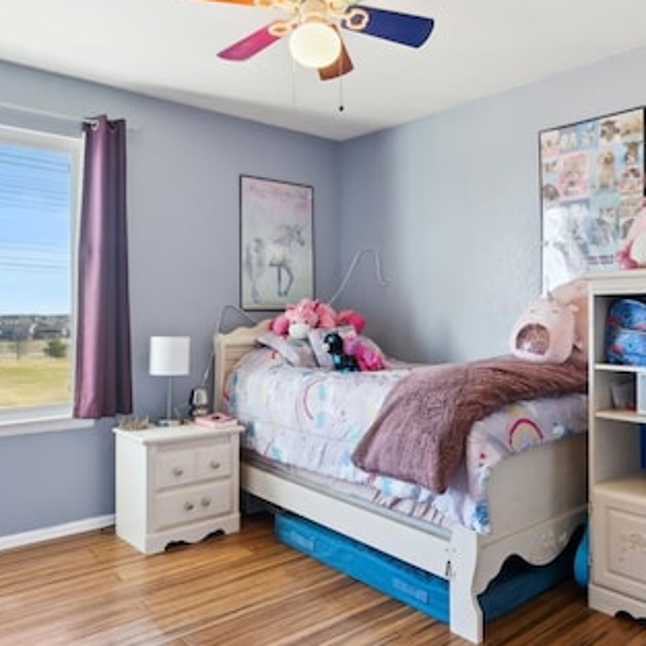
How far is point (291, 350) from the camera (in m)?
3.625
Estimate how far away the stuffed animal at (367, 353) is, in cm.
363.1
